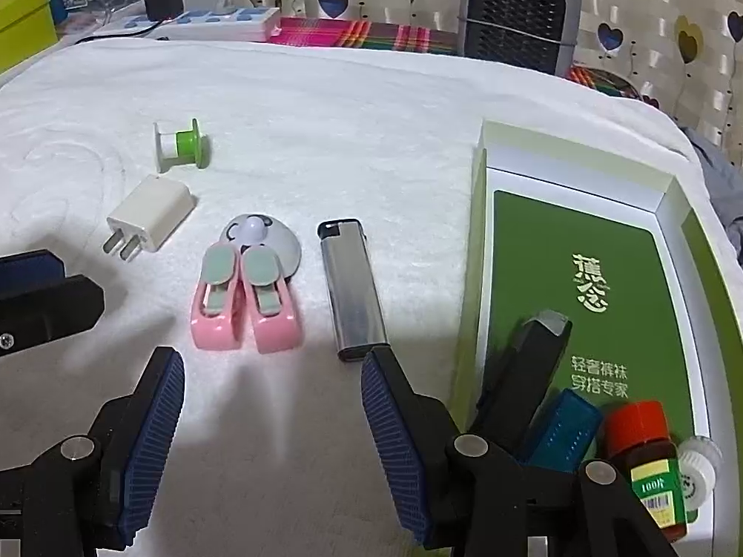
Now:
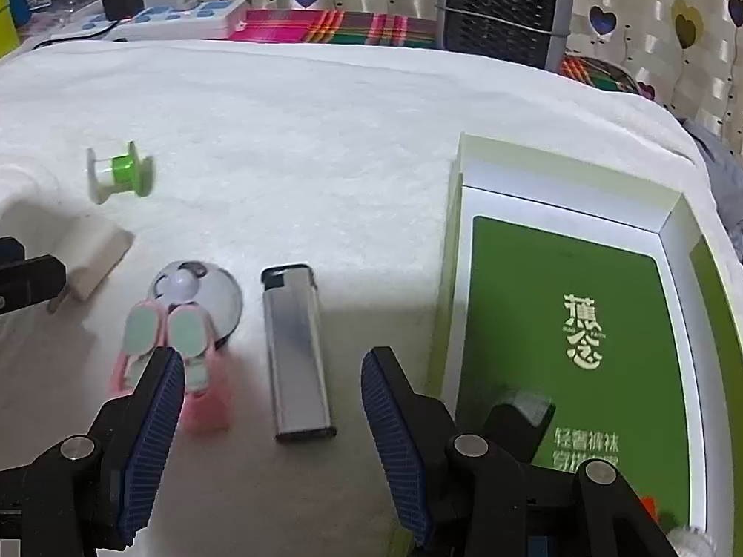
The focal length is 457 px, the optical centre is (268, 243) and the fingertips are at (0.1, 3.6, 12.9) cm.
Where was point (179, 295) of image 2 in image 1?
[250, 238]
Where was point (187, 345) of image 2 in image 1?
[260, 277]
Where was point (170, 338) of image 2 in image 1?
[244, 271]
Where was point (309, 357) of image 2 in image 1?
[364, 289]
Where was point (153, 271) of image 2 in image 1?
[224, 220]
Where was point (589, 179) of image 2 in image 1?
[593, 163]
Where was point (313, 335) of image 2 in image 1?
[366, 272]
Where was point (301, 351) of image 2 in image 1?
[356, 285]
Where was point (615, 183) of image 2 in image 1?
[614, 167]
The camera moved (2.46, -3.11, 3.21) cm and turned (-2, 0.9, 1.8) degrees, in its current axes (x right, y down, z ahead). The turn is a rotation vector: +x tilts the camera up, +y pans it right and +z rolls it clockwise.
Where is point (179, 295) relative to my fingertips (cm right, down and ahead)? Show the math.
Match in image 1: (250, 238)
Lens distortion: small
Corrected for the turn = (250, 238) rotated by (2, -0.9, -1.8) degrees = (242, 223)
Parallax in y = 223 - 295 = -72 px
Pixels from centre = 223 - 243 = -20 px
Depth = (focal length * move down - pixels from centre * move ahead) / parallax = (457 * (-3.11) - (-20) * 3.21) / (-72) = (-1421.27 - (-64.2)) / (-72) = -1357.07 / (-72) = 18.8 cm
Right of the camera = (x - centre x) * depth / focal length = (179 - 268) * 18.8 / 457 = -3.7 cm
Down from the camera = (y - centre y) * depth / focal length = (295 - 243) * 18.8 / 457 = 2.1 cm
Offset = (right, down, depth) - fingertips = (-3.7, 2.1, 18.8) - (0.1, 3.6, 12.9) = (-3.8, -1.5, 5.9) cm
Is that point where the fingertips would close? no
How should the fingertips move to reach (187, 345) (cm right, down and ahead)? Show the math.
Match in image 1: (260, 277)
Lens distortion: small
Corrected for the turn = (260, 277) rotated by (2, -0.9, -1.8) degrees = (254, 261)
Parallax in y = 261 - 345 = -84 px
Pixels from centre = 261 - 243 = 18 px
Depth = (focal length * move down - pixels from centre * move ahead) / parallax = (457 * (-3.11) - 18 * 3.21) / (-84) = (-1421.27 - 57.78) / (-84) = -1479.05 / (-84) = 17.6 cm
Right of the camera: about -3.2 cm
Down from the camera: about 4.1 cm
Offset = (right, down, depth) - fingertips = (-3.2, 4.1, 17.6) - (0.1, 3.6, 12.9) = (-3.3, 0.5, 4.7) cm
Is that point where the fingertips would close? no
